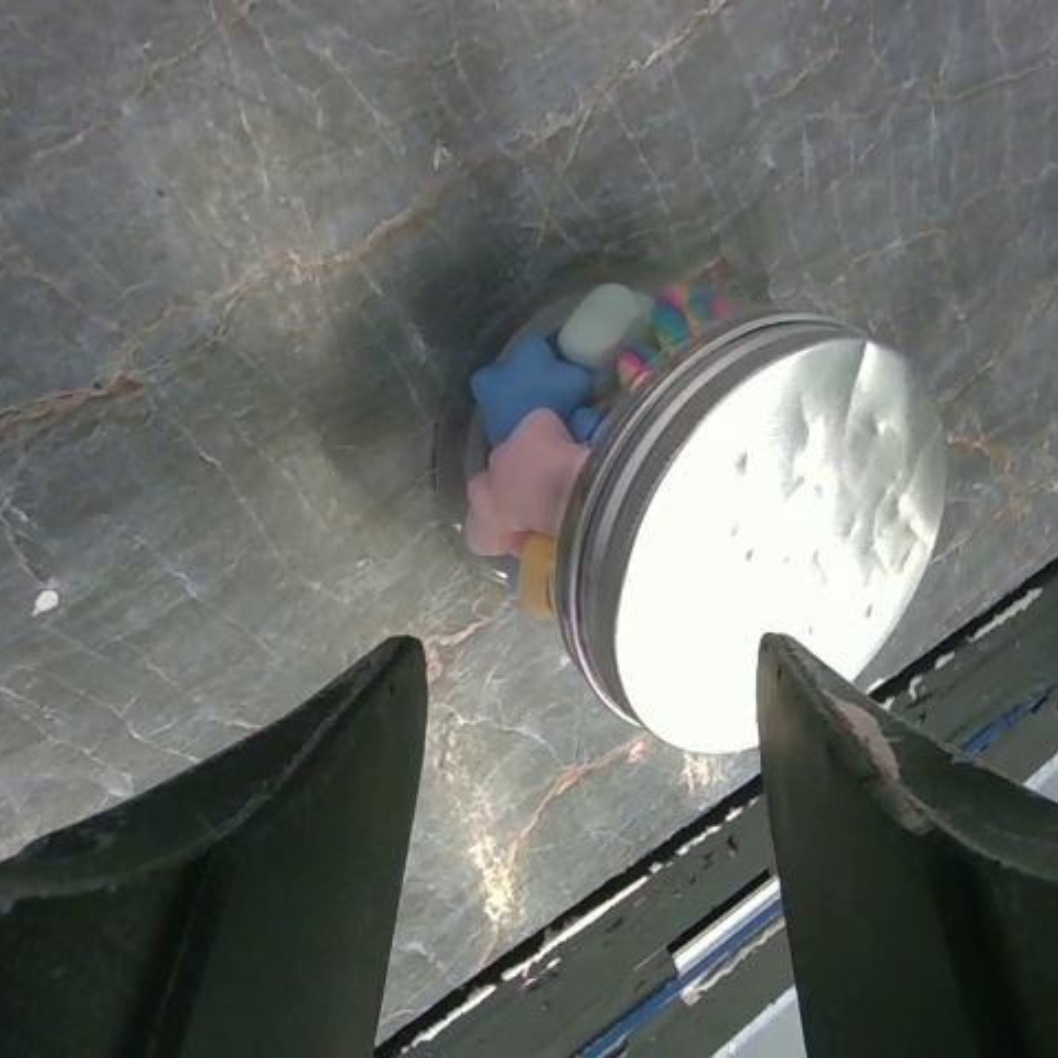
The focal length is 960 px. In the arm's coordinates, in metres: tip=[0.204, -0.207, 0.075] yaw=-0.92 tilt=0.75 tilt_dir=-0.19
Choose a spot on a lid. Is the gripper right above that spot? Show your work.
Lid: at (761, 486)
Where the gripper would land: (403, 515)
Gap right in the image ~ 0.037 m
Gap up in the image ~ 0.020 m
Image right, in the arm's axes = (cos(yaw), sin(yaw)) = (cos(-0.92), sin(-0.92)) = (0.606, -0.796)
Image up, in the arm's axes = (-sin(yaw), cos(yaw)) = (0.796, 0.606)
Move = gap right * image right + gap up * image up = 0.037 * (0.606, -0.796) + 0.020 * (0.796, 0.606) = (0.038, -0.017) m
Goal = tip + move = (0.204, -0.207) + (0.038, -0.017) = (0.242, -0.224) m
Length of the move = sqrt(0.038**2 + (-0.017)**2) = 0.042 m
Lined up (within 0.02 m)? 0.042 >= 0.02, so no
